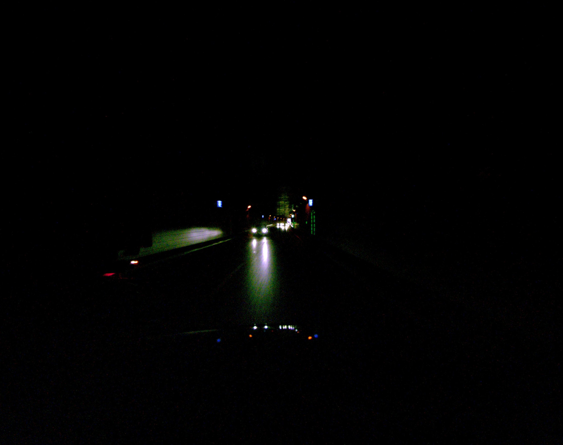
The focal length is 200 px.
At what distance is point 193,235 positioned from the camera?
13366 mm

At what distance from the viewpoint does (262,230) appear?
24064 millimetres

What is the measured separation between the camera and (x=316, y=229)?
57.1 feet

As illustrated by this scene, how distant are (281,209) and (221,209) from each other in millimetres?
26711

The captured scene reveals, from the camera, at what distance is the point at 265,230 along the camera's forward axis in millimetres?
24401

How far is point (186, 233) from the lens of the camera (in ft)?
40.7

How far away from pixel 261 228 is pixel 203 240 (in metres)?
9.99

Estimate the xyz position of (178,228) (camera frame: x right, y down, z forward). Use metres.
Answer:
(-6.04, 0.25, 11.43)

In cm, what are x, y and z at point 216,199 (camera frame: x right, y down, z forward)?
(-591, -230, 1778)

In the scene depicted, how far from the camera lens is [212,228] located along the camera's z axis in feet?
55.7

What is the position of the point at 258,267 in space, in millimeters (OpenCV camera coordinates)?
(-924, 1612, 7542)

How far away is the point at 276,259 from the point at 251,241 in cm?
932

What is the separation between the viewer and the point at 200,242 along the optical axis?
569 inches

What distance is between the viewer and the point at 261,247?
13637 mm

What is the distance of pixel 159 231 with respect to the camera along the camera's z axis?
973cm
